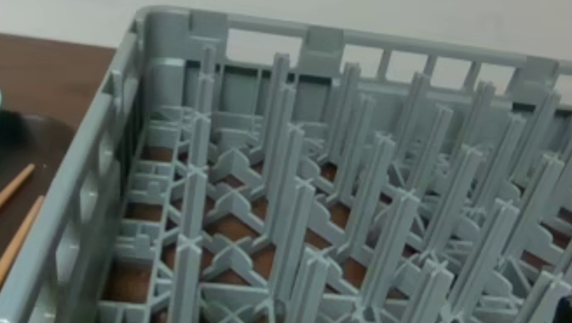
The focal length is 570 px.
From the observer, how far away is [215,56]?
1.346 ft

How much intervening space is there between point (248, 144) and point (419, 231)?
0.138m

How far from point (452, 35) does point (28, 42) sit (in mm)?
438

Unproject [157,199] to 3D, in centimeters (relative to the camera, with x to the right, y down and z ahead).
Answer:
(-8.5, 2.5, 37.1)

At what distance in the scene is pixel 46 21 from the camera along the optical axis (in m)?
0.565

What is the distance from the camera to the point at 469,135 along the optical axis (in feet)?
1.437

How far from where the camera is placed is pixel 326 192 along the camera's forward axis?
1.415 ft

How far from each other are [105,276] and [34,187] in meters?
0.107

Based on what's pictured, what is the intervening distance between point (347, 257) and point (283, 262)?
0.070 m

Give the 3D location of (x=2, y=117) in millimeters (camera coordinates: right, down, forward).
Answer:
(-222, -34, 430)

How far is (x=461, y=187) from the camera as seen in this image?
356 mm

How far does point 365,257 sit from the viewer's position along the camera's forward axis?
0.366 metres

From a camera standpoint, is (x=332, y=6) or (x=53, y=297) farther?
(x=332, y=6)

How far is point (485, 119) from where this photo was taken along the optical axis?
44.4cm

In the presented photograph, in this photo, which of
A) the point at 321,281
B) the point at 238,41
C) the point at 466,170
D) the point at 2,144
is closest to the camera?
the point at 321,281

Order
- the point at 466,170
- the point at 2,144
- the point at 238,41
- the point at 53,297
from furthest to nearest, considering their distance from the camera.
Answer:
1. the point at 238,41
2. the point at 2,144
3. the point at 466,170
4. the point at 53,297

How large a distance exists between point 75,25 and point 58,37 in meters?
0.024

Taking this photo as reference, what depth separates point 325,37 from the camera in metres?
0.417

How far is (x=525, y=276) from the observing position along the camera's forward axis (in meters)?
0.372

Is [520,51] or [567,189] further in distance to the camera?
[520,51]

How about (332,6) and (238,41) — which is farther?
(332,6)

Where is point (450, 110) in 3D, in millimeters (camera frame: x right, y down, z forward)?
(117, -36, 409)

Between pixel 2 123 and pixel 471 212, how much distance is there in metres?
0.356
